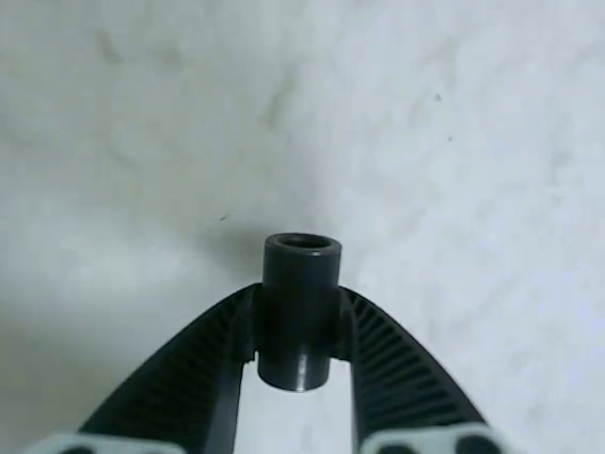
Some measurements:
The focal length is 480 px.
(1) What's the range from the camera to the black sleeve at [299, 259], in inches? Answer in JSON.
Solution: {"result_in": 4.5}
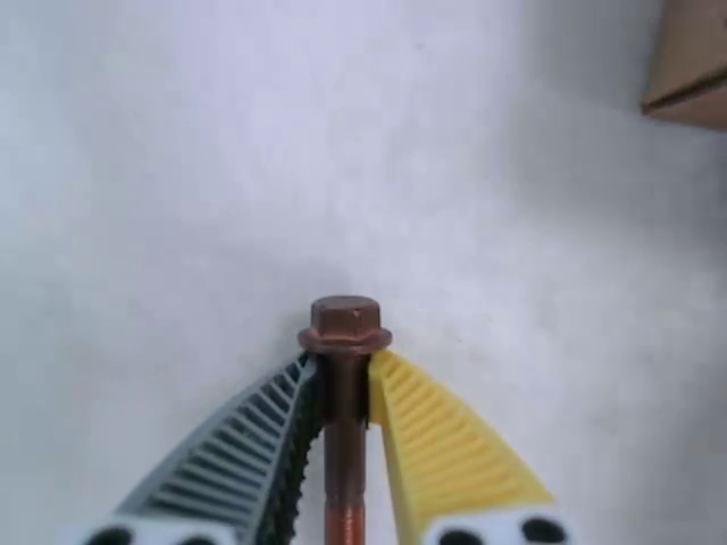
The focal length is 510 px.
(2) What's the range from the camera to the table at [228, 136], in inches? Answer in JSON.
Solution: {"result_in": 5.7}
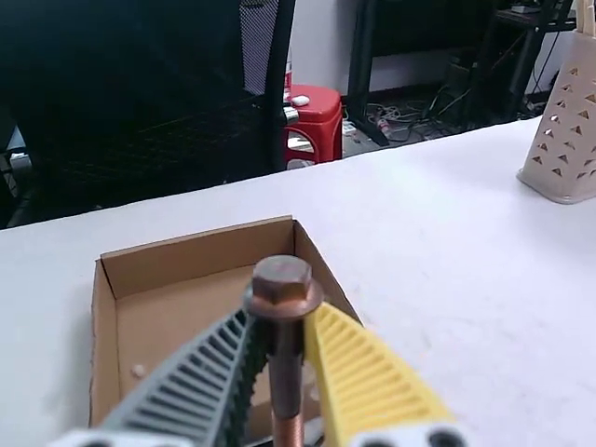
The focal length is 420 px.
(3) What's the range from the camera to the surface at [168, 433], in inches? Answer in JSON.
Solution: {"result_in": 3.2}
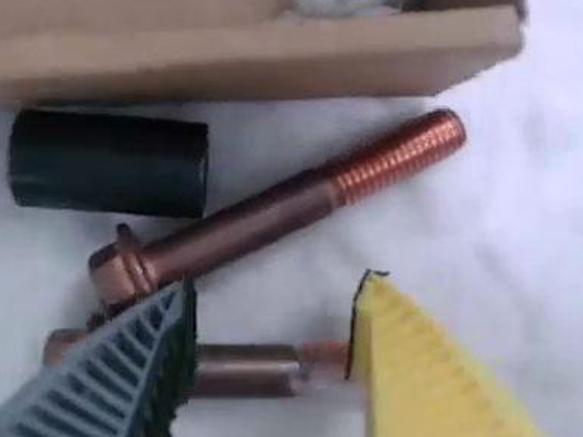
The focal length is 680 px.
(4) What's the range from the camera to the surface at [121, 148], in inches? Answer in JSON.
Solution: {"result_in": 5.9}
